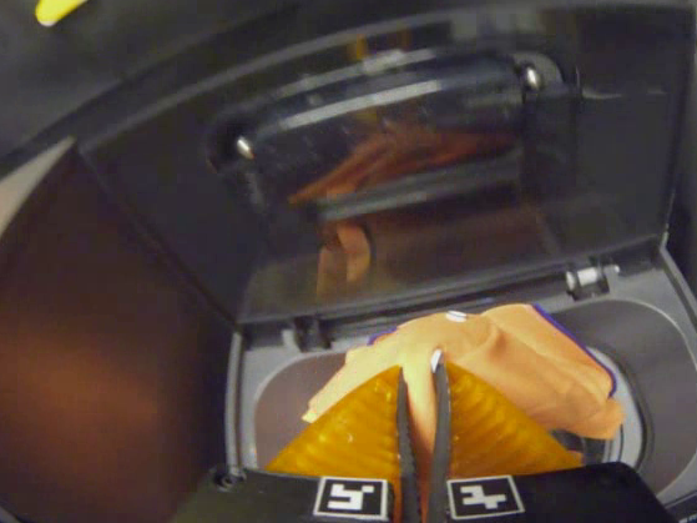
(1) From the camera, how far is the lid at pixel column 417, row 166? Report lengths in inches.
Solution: 8.5 in
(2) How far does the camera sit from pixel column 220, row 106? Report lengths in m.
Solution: 0.189 m
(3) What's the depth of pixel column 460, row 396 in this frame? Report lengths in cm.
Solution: 11.8 cm
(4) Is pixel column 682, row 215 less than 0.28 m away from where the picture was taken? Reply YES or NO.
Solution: NO
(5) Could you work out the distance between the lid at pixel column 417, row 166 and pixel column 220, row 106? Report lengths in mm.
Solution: 116 mm
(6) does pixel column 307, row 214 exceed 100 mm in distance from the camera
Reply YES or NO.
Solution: YES
